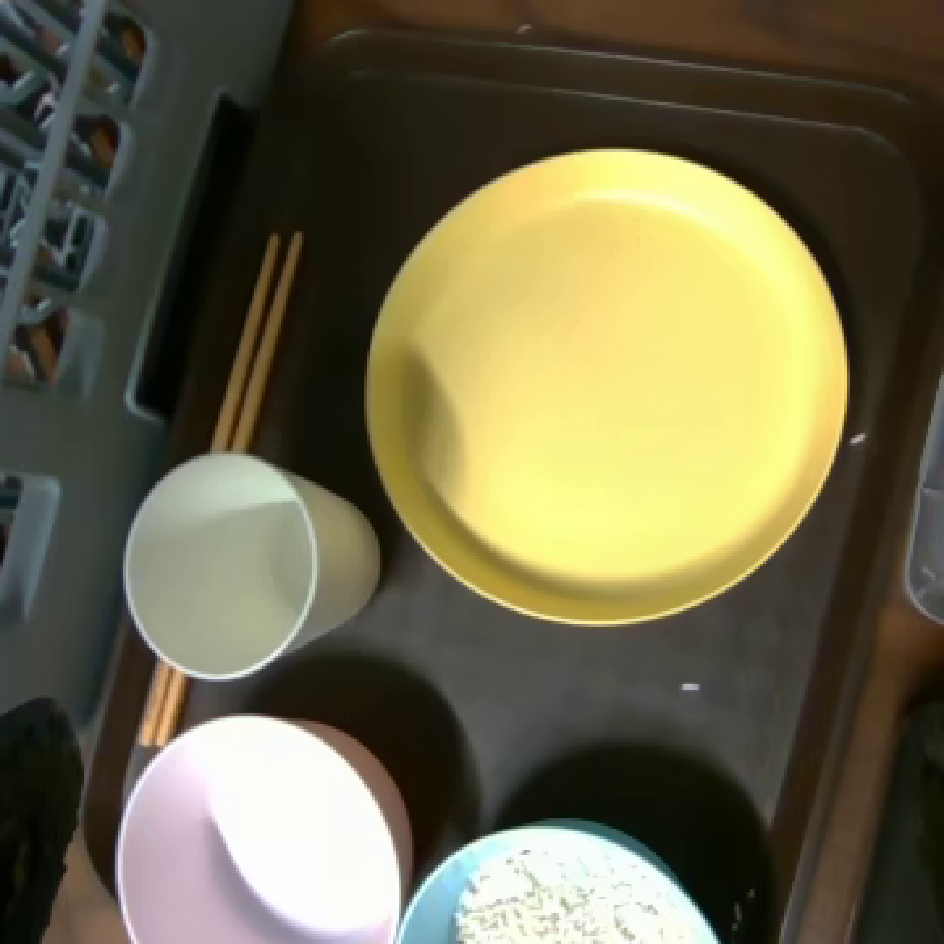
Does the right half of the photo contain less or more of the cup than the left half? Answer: less
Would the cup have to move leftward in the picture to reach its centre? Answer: no
